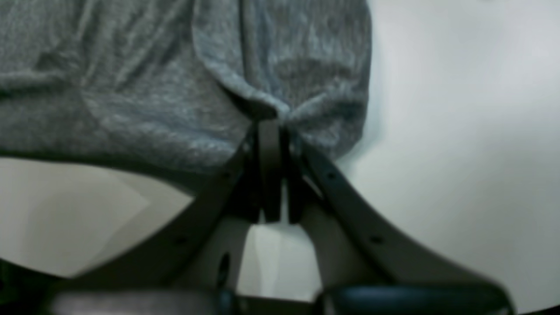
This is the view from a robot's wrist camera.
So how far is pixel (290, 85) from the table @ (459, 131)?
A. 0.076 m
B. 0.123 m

B. 0.123 m

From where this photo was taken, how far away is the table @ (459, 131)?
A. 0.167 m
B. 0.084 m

A. 0.167 m

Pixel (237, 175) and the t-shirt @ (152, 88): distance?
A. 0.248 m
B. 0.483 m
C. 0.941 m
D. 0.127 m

D. 0.127 m

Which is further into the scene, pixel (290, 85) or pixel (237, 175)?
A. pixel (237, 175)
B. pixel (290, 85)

B. pixel (290, 85)

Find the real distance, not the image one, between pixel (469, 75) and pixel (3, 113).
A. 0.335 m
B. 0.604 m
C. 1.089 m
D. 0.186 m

A. 0.335 m

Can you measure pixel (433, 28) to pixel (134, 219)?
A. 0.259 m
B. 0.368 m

A. 0.259 m

